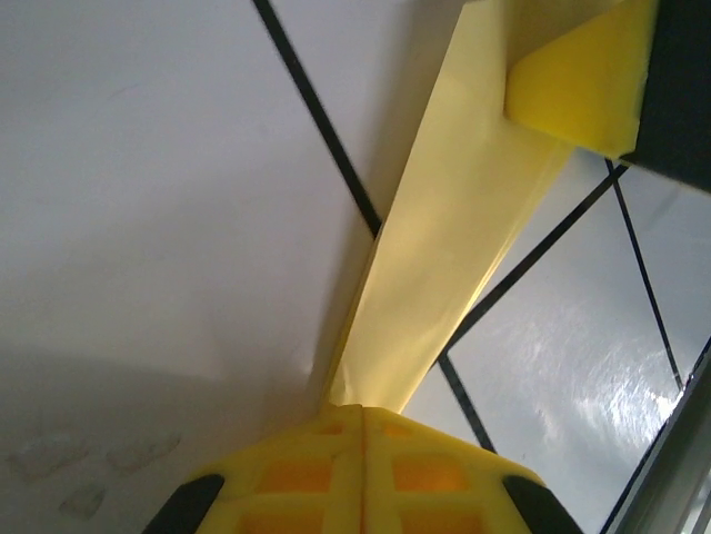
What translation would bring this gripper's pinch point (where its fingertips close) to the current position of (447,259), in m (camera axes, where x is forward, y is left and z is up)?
(0.018, -0.022, 0.037)

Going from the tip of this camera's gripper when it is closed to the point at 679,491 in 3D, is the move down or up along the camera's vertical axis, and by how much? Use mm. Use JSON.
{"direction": "down", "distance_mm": 58}

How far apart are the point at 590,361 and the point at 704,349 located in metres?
0.094

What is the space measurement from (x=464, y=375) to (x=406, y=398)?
20mm

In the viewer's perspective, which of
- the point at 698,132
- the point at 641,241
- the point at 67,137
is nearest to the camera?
the point at 67,137

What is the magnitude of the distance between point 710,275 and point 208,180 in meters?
0.227

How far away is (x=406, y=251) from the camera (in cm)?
10.5

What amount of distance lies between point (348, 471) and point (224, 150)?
6.0 cm

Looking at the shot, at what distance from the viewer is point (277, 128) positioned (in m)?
0.088

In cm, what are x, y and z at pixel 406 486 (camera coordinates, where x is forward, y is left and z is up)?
(7.0, -0.8, -3.5)

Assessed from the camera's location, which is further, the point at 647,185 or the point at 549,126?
the point at 647,185

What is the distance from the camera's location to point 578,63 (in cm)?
10.0

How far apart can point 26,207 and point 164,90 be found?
0.097 feet

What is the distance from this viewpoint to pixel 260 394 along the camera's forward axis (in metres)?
0.086

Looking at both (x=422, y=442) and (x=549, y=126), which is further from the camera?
(x=549, y=126)

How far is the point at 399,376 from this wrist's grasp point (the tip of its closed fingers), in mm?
16

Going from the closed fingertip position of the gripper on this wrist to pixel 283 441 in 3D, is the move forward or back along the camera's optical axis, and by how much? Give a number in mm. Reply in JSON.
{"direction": "back", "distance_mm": 19}

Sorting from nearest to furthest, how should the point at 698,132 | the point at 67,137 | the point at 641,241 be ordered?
the point at 67,137 → the point at 698,132 → the point at 641,241

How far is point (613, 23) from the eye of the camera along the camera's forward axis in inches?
3.63

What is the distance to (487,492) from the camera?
0.197 feet

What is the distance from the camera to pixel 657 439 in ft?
0.566

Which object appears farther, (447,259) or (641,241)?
(641,241)

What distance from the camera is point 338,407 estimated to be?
0.289 feet

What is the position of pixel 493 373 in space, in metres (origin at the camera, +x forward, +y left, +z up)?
(0.122, -0.039, -0.029)

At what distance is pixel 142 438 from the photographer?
2.93 inches

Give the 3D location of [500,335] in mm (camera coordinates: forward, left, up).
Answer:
(123, -41, -18)

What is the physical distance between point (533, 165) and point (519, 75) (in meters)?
0.027
